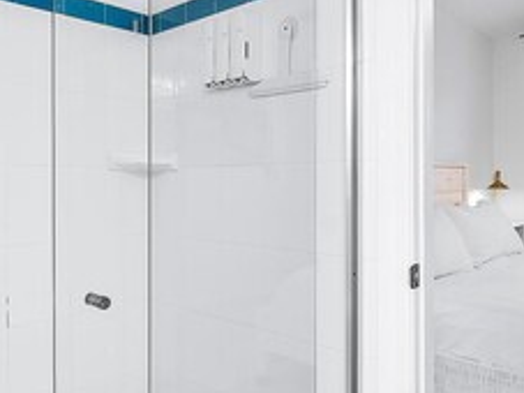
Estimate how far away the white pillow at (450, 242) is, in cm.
293.8
